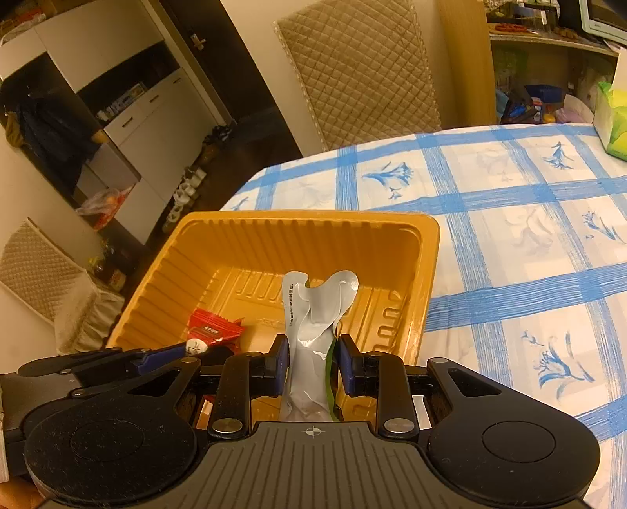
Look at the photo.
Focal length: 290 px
Could you estimate how far the spot at (539, 394) is from the camera? Reply in plain English.

Somewhere near 0.146 meters.

Length of the straight line joining the spot at (149, 93) and the spot at (289, 28)? Reply in plain English.

1.806 meters or so.

Compute the norm of the vector from the spot at (281, 150) to the spot at (539, 394). Reply in plain English.

Approximately 2.157 meters.

Of the spot at (295, 92) and the spot at (281, 150), which is a longer way from the camera? Reply in plain English.

That would be the spot at (281, 150).

From the camera, how far is the spot at (289, 28)? Reply in plain English.

It's about 0.653 meters away.

Check which of the spot at (149, 93) and the spot at (169, 415) is farther from the camera. Reply in plain English.

The spot at (149, 93) is more distant.

Quick one: depth of the spot at (297, 139)? Reply in plain English.

About 1.236 meters from the camera.

Could you tell me how far apart the spot at (295, 92) and the spot at (169, 415) really are? Reply in plain English.

Around 1.230 meters.

